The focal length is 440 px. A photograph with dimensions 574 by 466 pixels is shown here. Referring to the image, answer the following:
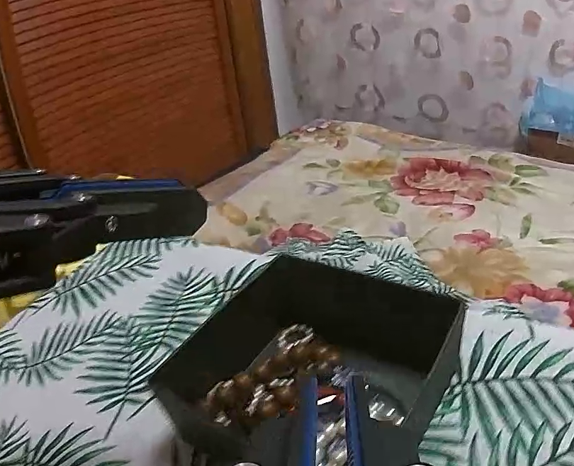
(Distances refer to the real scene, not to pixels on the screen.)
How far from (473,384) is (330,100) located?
86.19 inches

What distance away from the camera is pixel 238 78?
1.384m

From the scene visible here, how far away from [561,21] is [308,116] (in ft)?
4.668

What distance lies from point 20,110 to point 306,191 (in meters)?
0.731

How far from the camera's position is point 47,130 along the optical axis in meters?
0.857

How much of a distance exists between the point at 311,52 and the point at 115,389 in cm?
219.4

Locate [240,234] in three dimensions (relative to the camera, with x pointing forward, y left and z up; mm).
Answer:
(964, 103, -3)

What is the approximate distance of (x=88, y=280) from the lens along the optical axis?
424mm

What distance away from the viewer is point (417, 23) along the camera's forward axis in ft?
5.976

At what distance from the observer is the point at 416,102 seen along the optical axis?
2.018 metres

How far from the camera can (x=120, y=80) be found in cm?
100.5

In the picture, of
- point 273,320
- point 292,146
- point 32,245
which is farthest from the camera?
point 292,146

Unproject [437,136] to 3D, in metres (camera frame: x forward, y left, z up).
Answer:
(2.041, -0.732, 0.493)

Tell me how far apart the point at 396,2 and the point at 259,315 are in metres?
1.994

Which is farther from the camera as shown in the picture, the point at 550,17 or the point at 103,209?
the point at 550,17

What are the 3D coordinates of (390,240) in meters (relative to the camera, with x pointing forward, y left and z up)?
(0.822, -0.198, -0.013)

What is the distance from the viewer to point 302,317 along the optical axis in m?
0.299

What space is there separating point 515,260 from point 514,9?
4.653 feet

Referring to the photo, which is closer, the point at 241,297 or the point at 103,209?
the point at 103,209

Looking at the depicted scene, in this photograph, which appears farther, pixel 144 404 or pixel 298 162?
pixel 298 162

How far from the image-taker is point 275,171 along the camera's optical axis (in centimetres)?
120.8

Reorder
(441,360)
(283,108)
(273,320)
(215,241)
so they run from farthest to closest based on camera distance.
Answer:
(283,108)
(215,241)
(273,320)
(441,360)

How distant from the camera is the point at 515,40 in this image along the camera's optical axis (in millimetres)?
1619
